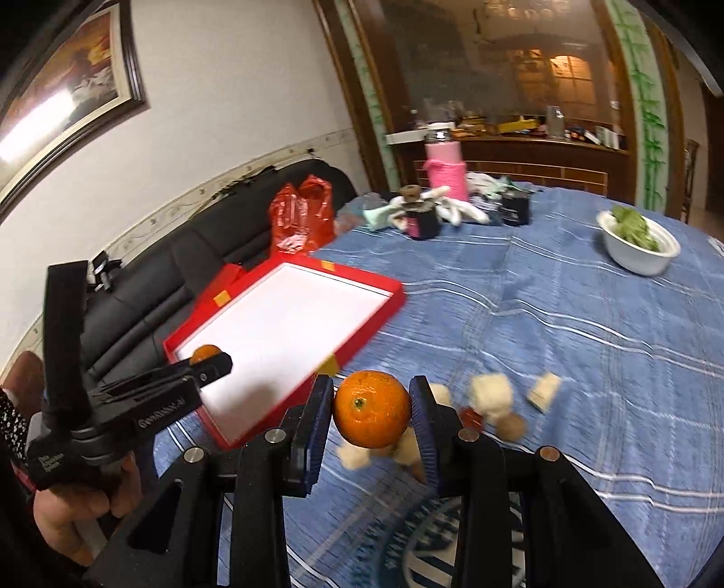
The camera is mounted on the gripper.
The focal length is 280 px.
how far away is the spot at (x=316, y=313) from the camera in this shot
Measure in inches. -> It's roughly 13.9 inches from the lens.
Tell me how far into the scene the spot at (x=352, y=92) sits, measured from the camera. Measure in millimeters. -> Depth: 1290 millimeters.
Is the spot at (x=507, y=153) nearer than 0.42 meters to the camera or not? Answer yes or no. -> No.
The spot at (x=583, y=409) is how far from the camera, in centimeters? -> 16.4 centimeters, roughly.
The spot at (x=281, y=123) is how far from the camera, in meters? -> That's 1.308 meters.
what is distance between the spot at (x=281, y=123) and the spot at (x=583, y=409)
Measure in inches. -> Roughly 70.4 inches.
